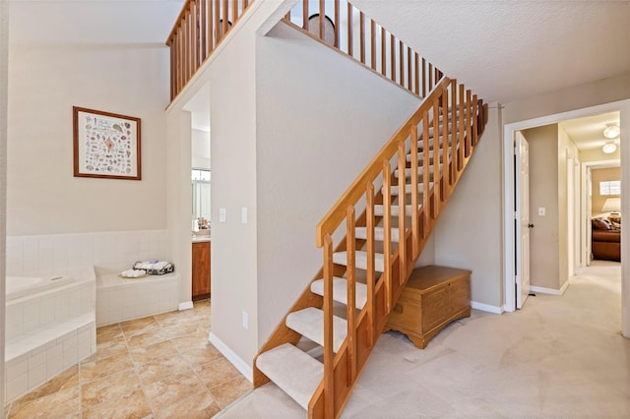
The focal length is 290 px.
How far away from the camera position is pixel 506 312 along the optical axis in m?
3.04

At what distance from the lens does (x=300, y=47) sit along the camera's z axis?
2.15 metres

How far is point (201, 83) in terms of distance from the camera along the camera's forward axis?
8.94ft

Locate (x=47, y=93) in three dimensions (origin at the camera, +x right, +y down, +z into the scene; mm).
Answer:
(-2734, -1183, 2938)

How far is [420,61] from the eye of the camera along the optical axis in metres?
3.79

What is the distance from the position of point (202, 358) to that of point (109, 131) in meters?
2.74

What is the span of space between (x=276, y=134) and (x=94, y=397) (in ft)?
6.62

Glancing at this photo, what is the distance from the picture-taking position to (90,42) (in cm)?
321

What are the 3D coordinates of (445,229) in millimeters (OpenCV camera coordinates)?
(1557, 241, 3428)

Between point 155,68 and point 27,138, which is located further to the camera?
point 155,68

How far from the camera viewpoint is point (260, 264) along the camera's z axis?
6.23 ft

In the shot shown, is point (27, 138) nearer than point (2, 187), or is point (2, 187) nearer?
point (2, 187)

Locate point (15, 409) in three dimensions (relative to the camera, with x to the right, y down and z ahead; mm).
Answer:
(-1739, 1162, 1666)

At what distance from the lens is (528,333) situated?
8.28 ft

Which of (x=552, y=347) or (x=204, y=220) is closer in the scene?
(x=552, y=347)

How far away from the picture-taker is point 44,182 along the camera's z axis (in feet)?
9.59

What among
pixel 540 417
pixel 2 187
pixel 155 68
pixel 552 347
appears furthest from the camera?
pixel 155 68

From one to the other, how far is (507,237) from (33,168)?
4.91 metres

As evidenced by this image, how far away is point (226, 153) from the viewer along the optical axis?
2.26 metres

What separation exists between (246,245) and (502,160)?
2.79 meters

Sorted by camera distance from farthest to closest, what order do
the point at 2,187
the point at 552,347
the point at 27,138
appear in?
the point at 27,138, the point at 552,347, the point at 2,187

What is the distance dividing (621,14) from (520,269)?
2.37m

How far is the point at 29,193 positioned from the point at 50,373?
1.87 meters
